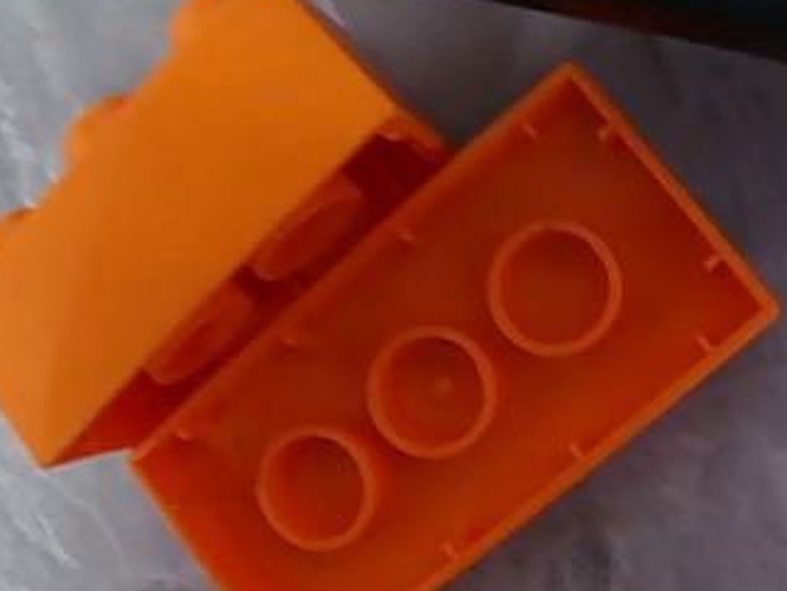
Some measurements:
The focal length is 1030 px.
1. What's the minimum gripper opening that fits around the orange lego at pixel (548, 291)? Use cm. Just the number.
3.1
2. In this picture, how far from the camera is the orange lego at pixel (548, 291)? Use cm. Just the number.
10.1
3. Sanity check: how long is the orange lego at pixel (548, 291) really? Use cm. Just the number.
6.3
